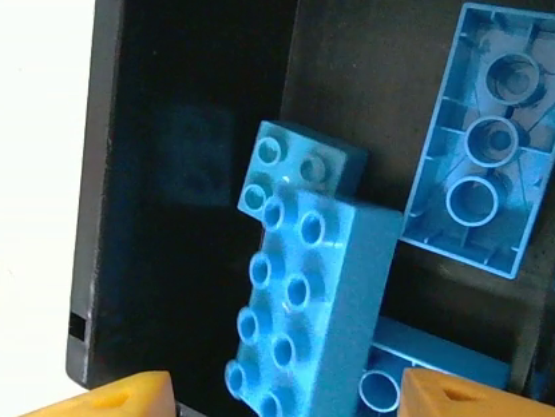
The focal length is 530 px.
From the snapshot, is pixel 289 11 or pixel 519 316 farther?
pixel 289 11

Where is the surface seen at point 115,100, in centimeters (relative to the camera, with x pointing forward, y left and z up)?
(12.5, 3.9, 2.6)

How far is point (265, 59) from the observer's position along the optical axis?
0.561ft

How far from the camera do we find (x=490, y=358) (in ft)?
0.50

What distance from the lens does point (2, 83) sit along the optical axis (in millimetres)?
271

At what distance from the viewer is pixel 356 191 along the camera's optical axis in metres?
0.17

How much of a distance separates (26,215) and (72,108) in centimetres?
6.9

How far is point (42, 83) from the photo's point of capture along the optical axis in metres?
0.25

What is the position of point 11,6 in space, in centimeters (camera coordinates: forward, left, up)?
(25.8, 13.3, 10.1)

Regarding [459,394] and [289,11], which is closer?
[459,394]

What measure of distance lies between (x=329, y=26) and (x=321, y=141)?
41mm

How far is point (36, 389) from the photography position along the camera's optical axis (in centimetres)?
29.0

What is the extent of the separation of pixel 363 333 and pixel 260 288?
0.103 feet

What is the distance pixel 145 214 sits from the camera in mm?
142

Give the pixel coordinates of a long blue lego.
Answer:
(316, 296)

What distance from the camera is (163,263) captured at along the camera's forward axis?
153 mm

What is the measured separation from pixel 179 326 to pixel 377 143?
0.09 m

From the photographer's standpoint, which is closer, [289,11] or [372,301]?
[372,301]
